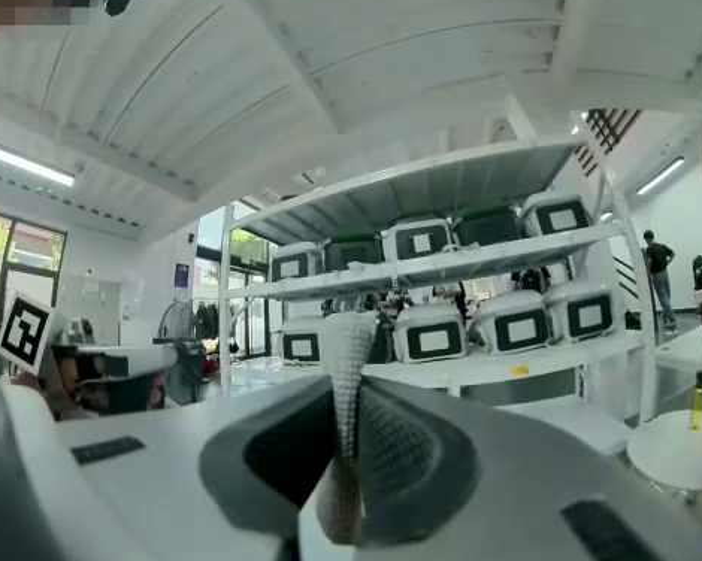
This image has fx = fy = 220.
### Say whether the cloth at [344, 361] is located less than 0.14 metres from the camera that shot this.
yes

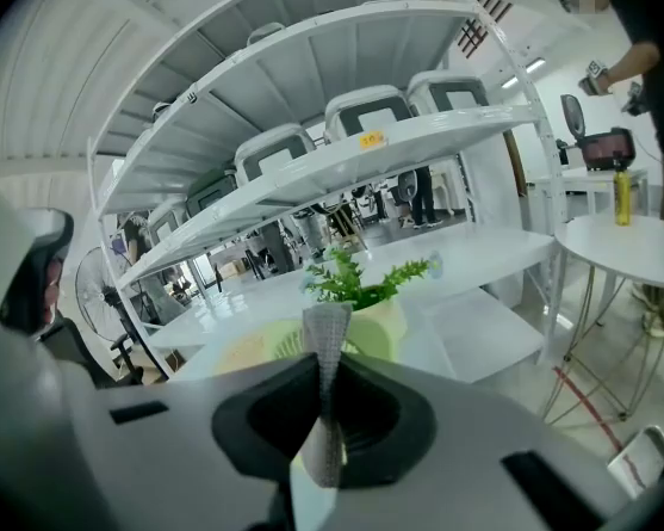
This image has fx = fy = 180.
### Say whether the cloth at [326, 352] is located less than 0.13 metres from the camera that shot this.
yes

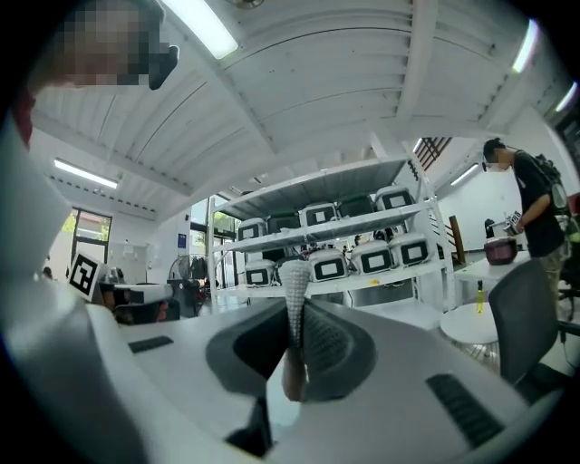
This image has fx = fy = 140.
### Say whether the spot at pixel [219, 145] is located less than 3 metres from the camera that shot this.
yes

